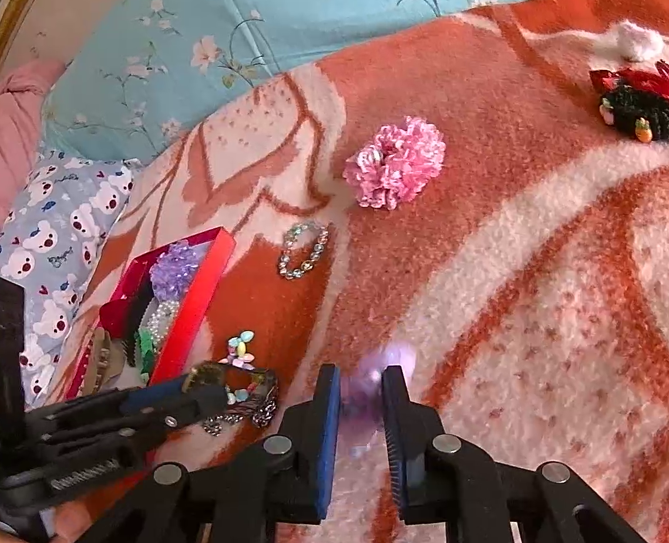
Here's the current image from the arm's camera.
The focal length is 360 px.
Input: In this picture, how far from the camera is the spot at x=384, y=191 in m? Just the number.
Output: 0.303
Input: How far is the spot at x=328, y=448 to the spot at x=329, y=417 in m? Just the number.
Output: 0.011
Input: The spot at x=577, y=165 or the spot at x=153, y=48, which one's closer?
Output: spot at x=577, y=165
